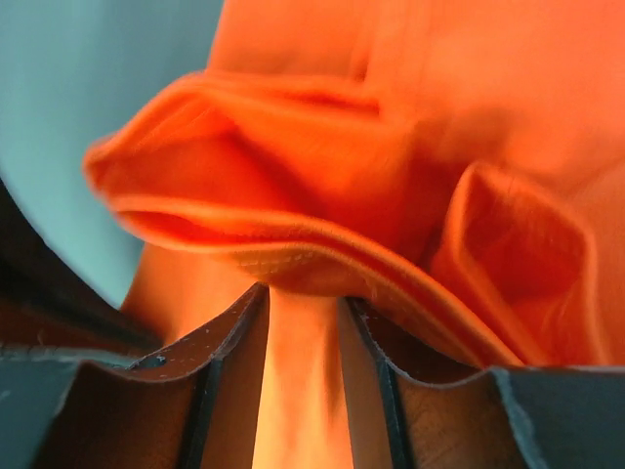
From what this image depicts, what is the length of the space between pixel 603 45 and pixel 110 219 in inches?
9.18

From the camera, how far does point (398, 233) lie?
0.402 ft

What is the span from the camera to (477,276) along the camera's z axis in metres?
0.108

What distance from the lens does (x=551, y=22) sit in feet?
0.321

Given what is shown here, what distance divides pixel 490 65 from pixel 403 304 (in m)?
0.072

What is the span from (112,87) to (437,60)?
0.548ft

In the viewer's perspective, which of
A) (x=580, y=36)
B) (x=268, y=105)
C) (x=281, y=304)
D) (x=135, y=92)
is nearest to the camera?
(x=580, y=36)

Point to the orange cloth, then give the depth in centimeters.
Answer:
(391, 147), 11.2 centimeters

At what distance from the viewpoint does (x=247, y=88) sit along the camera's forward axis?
12.9 centimetres

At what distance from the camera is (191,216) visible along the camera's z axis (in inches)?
5.33

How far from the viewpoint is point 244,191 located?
0.437 feet

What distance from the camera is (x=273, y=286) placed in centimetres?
14.6

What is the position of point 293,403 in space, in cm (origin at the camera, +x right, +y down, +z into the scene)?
(-0.8, 6.8, 15.6)

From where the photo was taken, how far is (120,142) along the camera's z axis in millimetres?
142

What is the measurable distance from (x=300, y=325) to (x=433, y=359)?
7.7 cm

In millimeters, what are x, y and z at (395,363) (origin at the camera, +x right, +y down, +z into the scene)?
(16, 24, 73)

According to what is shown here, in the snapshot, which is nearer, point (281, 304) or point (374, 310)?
point (374, 310)

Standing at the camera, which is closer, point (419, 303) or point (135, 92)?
point (419, 303)
